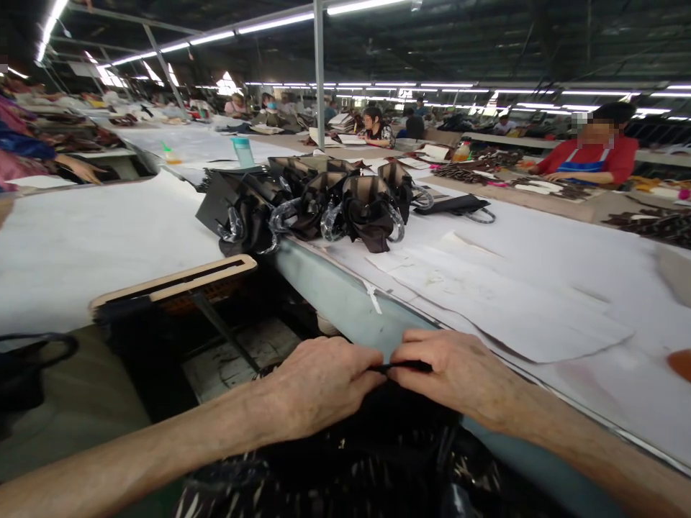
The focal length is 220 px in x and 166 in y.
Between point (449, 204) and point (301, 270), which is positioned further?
point (449, 204)

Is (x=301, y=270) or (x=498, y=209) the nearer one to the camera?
(x=301, y=270)

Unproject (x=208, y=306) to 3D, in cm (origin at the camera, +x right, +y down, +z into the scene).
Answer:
(-29.0, 13.3, 50.7)

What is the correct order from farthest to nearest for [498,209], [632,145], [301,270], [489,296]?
[632,145], [498,209], [301,270], [489,296]

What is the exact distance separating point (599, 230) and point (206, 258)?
1262 millimetres

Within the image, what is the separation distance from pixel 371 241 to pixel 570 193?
52.69 inches

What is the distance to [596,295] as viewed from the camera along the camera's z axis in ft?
1.546

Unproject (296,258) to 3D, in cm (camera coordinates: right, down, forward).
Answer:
(-12.4, -0.3, 58.4)

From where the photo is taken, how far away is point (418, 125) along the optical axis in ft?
14.148

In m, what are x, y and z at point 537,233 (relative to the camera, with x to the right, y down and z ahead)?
(0.633, -0.113, 0.687)

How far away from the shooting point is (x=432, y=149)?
1912mm

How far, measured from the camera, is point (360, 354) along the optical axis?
192 mm

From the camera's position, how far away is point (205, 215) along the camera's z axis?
631 millimetres

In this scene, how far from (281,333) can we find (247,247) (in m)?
0.719

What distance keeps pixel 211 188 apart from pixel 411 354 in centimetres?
68.3

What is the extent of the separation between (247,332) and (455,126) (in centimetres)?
560.5

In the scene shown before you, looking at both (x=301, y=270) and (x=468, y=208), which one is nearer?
(x=301, y=270)

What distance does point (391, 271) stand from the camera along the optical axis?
502mm

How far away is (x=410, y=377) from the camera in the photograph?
0.199 m

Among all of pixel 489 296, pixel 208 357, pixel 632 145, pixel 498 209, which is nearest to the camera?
pixel 489 296

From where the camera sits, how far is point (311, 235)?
56.6 cm

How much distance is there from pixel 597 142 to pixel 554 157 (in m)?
0.216

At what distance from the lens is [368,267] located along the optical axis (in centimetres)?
50.8
